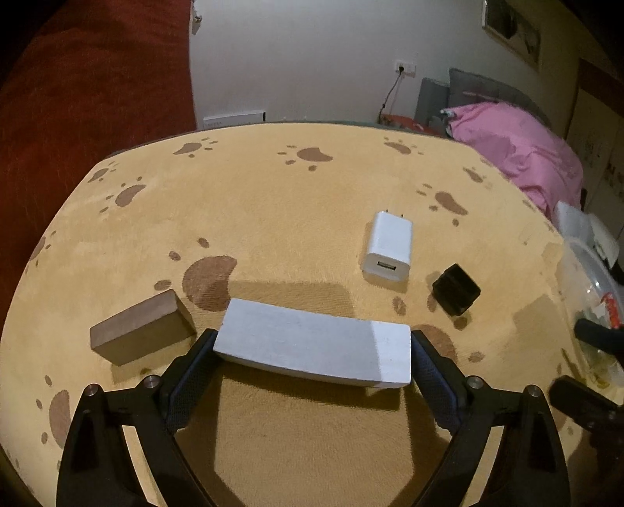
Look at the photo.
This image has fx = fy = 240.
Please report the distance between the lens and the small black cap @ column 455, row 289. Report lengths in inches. 5.1
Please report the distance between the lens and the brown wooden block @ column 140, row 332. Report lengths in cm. 9.3
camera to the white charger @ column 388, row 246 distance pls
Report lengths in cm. 14.6
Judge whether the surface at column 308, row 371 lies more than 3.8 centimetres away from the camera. yes
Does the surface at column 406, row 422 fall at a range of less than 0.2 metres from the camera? yes
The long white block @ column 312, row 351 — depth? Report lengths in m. 0.098
